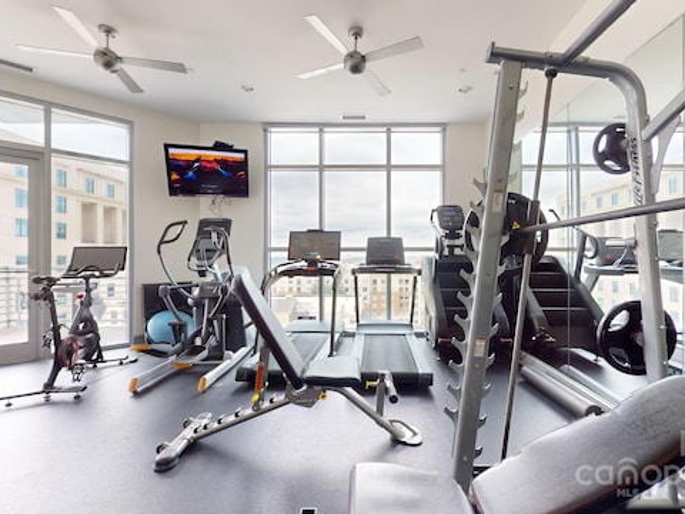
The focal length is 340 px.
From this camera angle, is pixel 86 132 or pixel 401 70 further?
pixel 86 132

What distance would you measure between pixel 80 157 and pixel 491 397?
19.5ft

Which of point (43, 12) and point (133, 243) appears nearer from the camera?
point (43, 12)

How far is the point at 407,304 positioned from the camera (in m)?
5.84

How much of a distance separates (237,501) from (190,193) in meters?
4.78

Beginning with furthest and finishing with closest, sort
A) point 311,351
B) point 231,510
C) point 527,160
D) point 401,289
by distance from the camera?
point 401,289, point 527,160, point 311,351, point 231,510

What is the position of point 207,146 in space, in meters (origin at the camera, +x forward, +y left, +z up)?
(6.03, 2.22, 1.86)

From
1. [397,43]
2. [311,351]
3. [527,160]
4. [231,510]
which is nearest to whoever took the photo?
[231,510]

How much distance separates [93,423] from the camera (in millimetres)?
2881

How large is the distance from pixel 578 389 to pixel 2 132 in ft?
22.7

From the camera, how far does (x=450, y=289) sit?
4.62m

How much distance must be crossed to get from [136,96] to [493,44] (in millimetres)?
5447

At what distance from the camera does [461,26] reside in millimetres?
3307

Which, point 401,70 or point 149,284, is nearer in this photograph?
point 401,70

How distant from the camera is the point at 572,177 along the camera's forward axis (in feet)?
12.1

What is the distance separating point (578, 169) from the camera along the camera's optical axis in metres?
3.54

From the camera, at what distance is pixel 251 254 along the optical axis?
6.10 m

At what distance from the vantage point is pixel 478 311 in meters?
1.35

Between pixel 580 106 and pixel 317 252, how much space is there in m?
3.35

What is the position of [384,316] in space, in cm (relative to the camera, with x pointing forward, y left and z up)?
(589, -76, -102)

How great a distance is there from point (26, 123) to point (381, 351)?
530cm

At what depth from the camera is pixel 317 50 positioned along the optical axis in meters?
3.86

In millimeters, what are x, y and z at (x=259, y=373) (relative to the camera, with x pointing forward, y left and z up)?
(2282, 521, -751)
